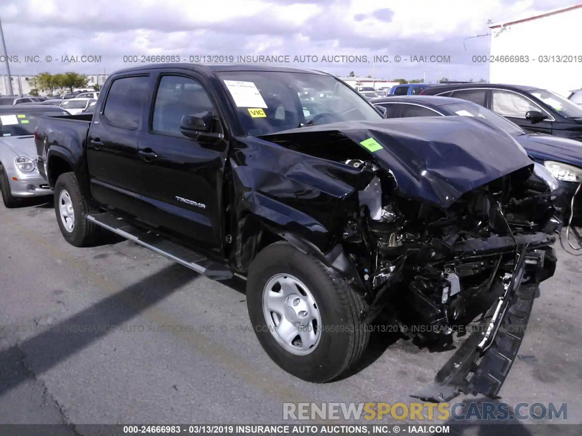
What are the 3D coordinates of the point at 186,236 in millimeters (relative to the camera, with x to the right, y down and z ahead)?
(-848, 149, 3934)

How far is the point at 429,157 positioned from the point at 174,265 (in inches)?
127

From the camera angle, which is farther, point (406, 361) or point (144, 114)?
point (144, 114)

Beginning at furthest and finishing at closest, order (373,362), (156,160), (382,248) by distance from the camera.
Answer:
(156,160) > (373,362) > (382,248)

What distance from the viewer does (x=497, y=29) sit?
28562mm

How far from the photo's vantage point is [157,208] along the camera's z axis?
4168mm

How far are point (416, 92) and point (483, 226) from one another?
11.2m

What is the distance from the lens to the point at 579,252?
5.46 metres

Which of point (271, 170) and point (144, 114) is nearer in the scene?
point (271, 170)

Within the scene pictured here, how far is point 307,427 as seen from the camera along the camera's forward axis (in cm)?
276

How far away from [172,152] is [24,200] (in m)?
5.52

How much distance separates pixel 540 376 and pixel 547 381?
0.21ft

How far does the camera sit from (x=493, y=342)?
3012mm

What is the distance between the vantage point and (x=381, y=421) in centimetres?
279

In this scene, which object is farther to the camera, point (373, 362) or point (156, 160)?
point (156, 160)

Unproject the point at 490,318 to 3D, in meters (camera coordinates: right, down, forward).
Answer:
(1.35, 0.68, 3.27)

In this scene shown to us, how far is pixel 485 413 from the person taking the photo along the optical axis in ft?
9.23

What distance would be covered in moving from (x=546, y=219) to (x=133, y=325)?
3.35 meters

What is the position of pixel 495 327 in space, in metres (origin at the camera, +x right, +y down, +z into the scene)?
(1.26, 0.68, 2.99)

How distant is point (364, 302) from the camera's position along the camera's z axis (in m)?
2.80

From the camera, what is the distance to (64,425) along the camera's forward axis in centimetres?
277

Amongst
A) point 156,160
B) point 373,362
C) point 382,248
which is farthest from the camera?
point 156,160

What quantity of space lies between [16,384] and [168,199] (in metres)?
1.70
